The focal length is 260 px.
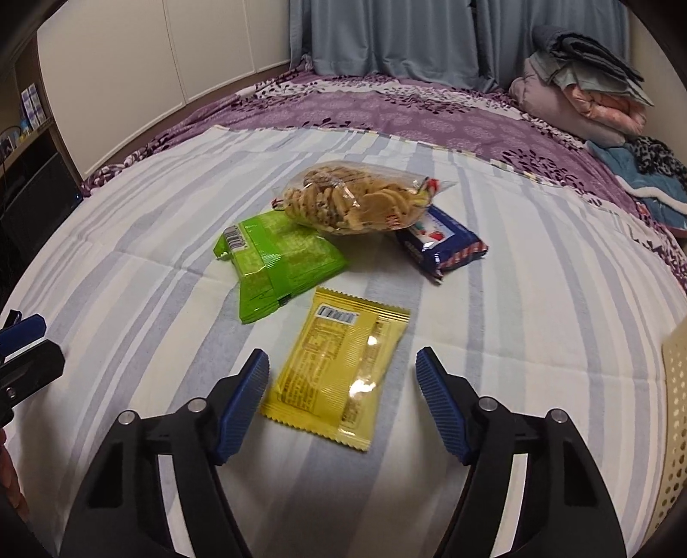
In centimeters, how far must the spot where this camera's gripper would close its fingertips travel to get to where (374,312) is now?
2.8

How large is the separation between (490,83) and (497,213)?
1216 mm

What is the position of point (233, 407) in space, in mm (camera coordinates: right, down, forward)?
(-36, 42, 76)

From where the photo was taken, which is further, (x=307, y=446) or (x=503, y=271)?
(x=503, y=271)

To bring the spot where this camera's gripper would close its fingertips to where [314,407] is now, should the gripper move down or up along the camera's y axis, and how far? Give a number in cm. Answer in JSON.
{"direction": "down", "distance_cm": 2.1}

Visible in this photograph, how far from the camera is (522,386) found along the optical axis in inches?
4.53

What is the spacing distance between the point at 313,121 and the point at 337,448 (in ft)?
2.285

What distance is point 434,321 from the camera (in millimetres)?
147

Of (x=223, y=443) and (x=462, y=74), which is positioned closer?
(x=223, y=443)

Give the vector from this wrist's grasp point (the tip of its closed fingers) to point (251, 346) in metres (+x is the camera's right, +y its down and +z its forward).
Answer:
(-0.053, 0.000, 0.013)

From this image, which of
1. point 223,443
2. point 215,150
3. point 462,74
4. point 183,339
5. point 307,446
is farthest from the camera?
point 462,74

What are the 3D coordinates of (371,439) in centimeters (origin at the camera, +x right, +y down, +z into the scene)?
(1.3, 7.1, 10.5)

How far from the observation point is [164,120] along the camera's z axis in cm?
58.3

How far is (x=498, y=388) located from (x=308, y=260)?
13.3cm

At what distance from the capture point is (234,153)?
37.5cm

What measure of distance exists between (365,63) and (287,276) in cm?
134.0

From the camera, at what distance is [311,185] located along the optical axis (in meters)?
0.150

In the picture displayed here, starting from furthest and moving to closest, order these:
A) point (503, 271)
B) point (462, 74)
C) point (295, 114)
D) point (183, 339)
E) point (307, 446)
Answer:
1. point (462, 74)
2. point (295, 114)
3. point (503, 271)
4. point (183, 339)
5. point (307, 446)

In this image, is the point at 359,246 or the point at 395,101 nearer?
the point at 359,246

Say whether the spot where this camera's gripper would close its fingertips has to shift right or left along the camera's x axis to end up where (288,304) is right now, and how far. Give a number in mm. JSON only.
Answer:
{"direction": "left", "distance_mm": 34}

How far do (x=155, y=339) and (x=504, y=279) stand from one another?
0.808 ft

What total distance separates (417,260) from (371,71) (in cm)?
135.3

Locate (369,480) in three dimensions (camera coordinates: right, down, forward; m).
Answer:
(0.012, 0.089, 0.095)

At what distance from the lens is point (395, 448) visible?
0.104 metres

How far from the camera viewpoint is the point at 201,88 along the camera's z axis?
0.655m

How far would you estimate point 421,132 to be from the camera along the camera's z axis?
0.537 meters

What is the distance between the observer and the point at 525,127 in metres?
0.642
